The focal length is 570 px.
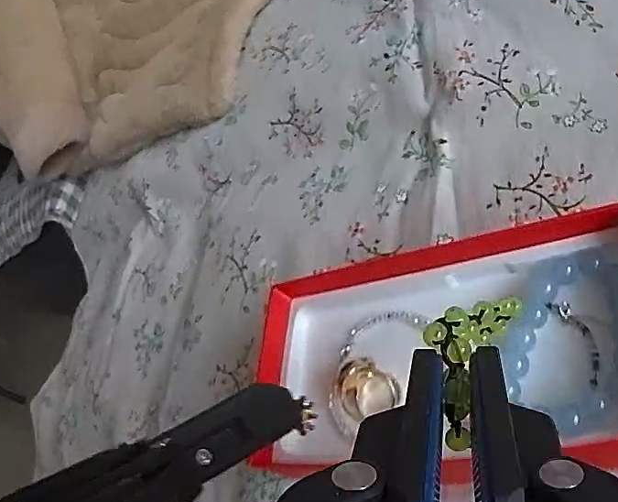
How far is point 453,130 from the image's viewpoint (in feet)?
1.079

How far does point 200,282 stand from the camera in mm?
446

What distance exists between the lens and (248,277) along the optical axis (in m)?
0.391

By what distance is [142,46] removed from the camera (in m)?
0.640

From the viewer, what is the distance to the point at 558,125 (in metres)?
0.286

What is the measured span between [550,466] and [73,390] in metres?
0.554

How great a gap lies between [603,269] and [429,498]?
0.154 meters

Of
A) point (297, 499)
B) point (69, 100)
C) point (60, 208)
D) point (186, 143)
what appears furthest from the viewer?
point (60, 208)

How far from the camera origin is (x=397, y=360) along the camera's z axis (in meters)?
0.247

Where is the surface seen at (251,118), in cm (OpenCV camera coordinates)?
(-5.1, -10.8, 46.0)

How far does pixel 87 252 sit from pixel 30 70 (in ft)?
0.819

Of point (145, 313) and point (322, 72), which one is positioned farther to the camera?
point (145, 313)

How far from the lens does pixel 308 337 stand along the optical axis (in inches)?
11.22

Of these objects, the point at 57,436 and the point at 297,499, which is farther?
the point at 57,436

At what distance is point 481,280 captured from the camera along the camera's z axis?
235mm

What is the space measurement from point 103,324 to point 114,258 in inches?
4.14

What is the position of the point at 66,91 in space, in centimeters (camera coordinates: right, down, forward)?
(-32.6, -19.6, 67.0)
